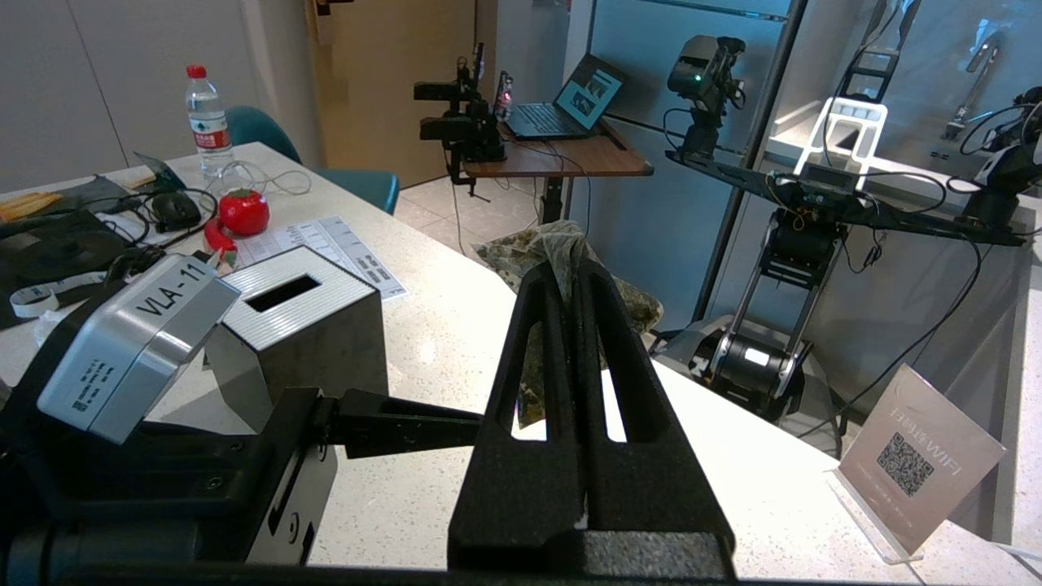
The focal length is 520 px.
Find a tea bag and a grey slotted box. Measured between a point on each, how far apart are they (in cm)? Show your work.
Tea bag: at (553, 239), depth ≈ 12.3 cm
Grey slotted box: at (301, 325), depth ≈ 48.8 cm
Gap in the image plane ≈ 21.9 cm
Depth gap = 48.8 - 12.3 = 36.5 cm
Total distance = √(gap in the image plane² + depth gap²) = √(21.9² + 36.5²) = 42.6 cm
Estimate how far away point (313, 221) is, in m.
0.971
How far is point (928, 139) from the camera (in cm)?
154.0
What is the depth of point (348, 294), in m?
0.535
